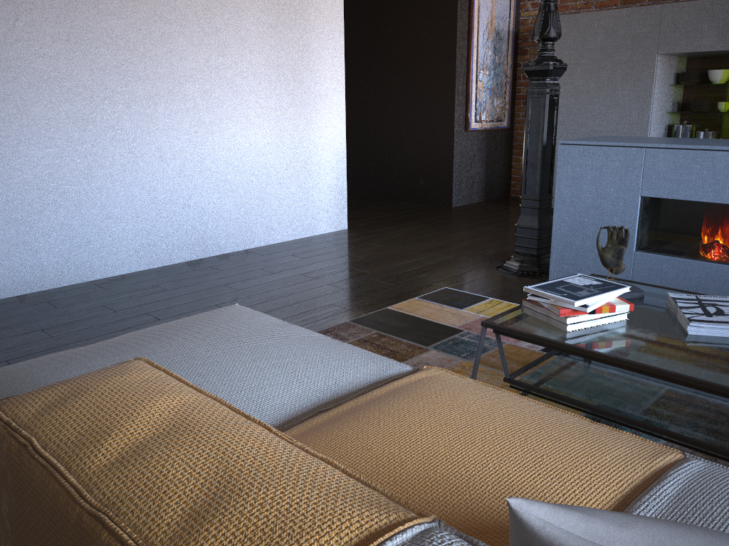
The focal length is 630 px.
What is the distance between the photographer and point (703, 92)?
18.6ft

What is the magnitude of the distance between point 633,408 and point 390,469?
3.25 feet

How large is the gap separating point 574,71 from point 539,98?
2.30 m

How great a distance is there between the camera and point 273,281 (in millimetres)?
3893

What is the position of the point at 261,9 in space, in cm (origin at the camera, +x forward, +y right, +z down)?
(447, -73, -190)

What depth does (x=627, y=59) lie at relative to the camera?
213 inches

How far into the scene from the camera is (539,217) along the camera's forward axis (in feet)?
12.9

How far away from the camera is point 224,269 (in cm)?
417

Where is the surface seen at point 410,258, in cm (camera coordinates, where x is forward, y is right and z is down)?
(442, 32, -13)

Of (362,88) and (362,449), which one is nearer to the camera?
(362,449)

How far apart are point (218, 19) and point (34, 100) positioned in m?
1.35

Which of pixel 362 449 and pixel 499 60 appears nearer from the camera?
pixel 362 449

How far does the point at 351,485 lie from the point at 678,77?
6.02m

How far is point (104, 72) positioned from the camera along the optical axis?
377cm

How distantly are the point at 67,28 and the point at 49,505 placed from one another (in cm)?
353

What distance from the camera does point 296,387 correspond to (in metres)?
1.58

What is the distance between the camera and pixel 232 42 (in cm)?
435

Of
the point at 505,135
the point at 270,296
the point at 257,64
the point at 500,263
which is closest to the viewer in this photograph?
the point at 270,296

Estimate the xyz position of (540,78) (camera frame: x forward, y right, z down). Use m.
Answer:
(3.74, 1.04, -1.18)

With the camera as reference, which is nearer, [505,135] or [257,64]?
[257,64]

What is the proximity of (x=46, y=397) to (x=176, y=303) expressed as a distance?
2594 mm

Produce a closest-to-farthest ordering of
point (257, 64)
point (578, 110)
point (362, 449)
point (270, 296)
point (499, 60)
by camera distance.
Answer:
point (362, 449) → point (270, 296) → point (257, 64) → point (578, 110) → point (499, 60)

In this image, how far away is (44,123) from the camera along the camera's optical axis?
11.8 ft
